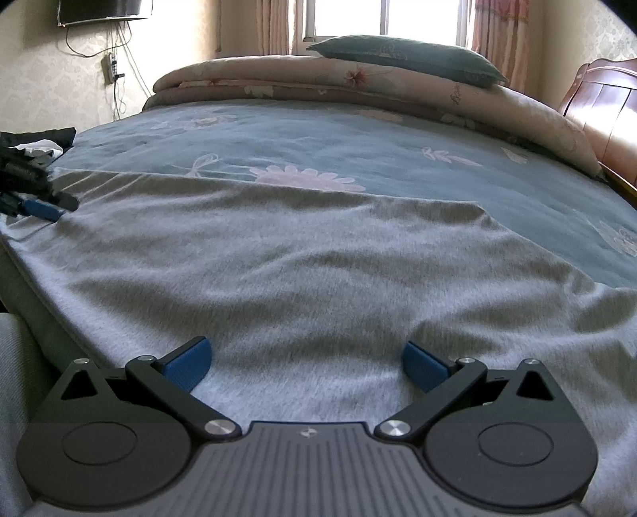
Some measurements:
(1) Which is farther out, the surface at (193,294) or the surface at (464,125)?
Solution: The surface at (464,125).
(2) So how far away from us is the surface at (422,123) in this picture?
Solution: 69.6 cm.
(3) how far away is the surface at (164,241) from the camera in this shot
Solution: 21.2 cm.
